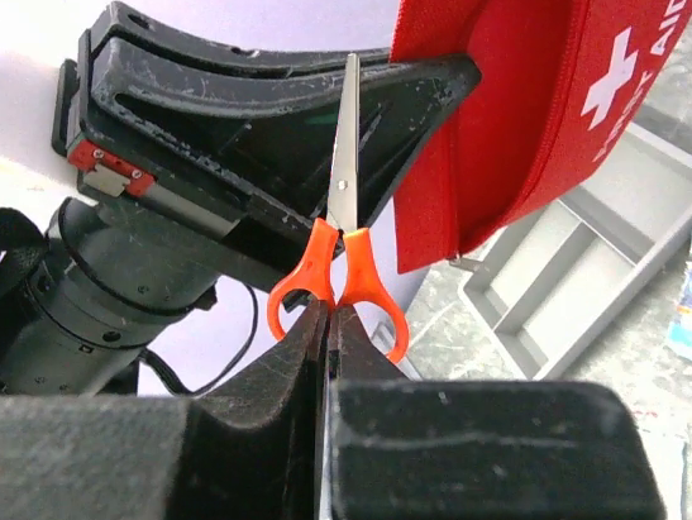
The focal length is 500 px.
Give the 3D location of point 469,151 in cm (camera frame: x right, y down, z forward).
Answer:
(5.0, -4.4, 20.0)

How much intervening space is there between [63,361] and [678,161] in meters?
0.43

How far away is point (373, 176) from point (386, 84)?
0.114 ft

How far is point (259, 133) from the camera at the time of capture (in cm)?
14.9

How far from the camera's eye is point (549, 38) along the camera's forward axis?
16.1 centimetres

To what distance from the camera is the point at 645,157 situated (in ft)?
1.41

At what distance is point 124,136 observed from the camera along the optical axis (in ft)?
0.41

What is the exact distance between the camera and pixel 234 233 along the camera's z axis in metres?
0.16

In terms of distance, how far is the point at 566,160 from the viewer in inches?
7.73

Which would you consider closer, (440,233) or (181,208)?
(181,208)

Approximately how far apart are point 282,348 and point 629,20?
15.7 centimetres

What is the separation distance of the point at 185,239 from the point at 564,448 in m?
0.13

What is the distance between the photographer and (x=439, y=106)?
0.575ft

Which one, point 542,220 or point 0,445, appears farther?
point 542,220

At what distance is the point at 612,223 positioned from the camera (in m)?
0.45

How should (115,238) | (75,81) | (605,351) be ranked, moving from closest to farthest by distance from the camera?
1. (75,81)
2. (115,238)
3. (605,351)

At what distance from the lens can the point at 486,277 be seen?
55.2 cm

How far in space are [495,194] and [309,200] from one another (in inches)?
3.33

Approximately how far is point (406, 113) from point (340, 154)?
49 mm

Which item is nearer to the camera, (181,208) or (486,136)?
(181,208)

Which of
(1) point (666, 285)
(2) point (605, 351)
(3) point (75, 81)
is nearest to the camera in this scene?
(3) point (75, 81)

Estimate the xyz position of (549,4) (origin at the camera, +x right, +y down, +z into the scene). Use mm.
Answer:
(64, -80, 153)

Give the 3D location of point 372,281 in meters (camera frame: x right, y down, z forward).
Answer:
(0.008, 0.006, 0.145)
